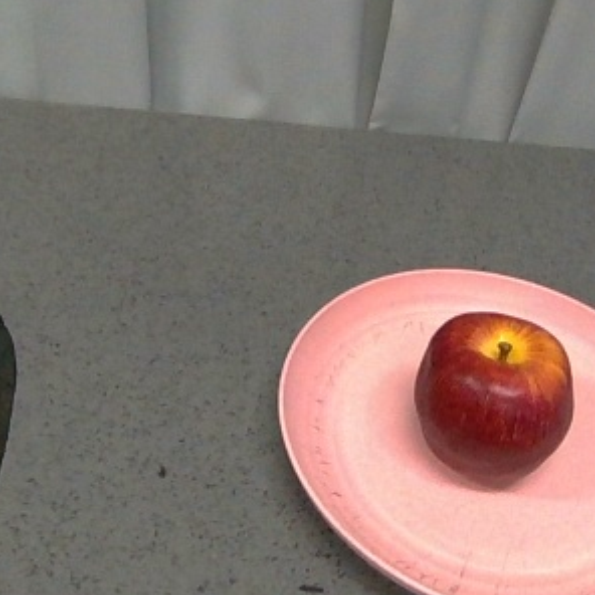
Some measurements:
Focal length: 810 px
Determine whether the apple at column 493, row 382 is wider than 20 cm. no
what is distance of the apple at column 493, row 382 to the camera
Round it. about 37 cm
